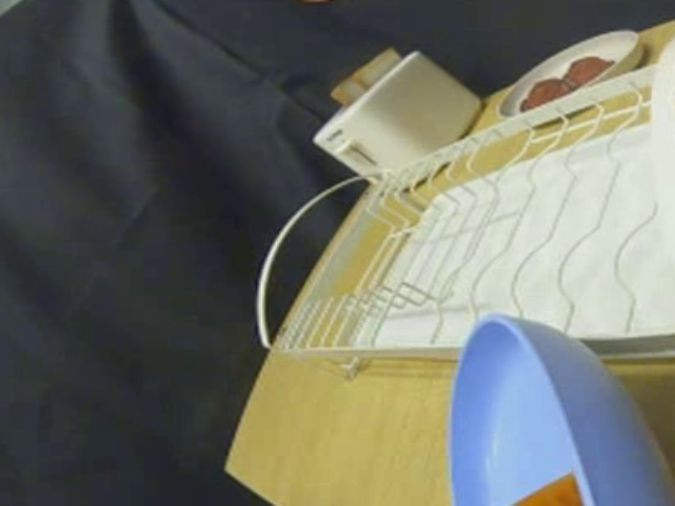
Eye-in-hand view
What is the depth value of the spot at (376,381)?
~497 mm
What is the depth value of the spot at (411,268)?
~581 mm
What is the depth value of the spot at (672,388)?
~231 mm
What is the depth value of the spot at (463,326)?
~436 mm
What is the depth value of the spot at (567,19)?
~645 mm
